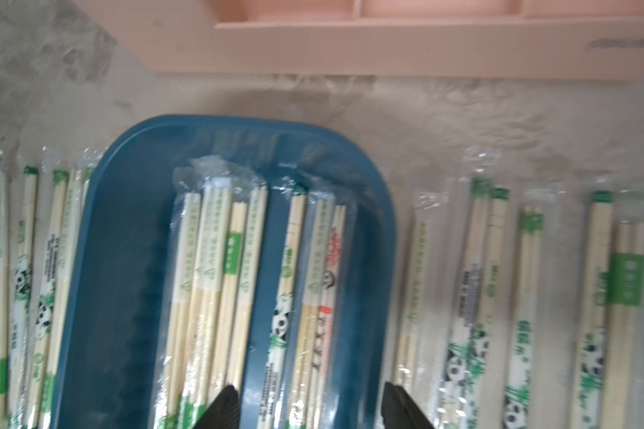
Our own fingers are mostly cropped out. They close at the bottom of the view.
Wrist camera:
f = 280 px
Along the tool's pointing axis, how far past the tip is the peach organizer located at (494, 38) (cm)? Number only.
11.5
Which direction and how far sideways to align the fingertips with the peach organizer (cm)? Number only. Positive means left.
-9.4
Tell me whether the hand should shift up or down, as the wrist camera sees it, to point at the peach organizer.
up
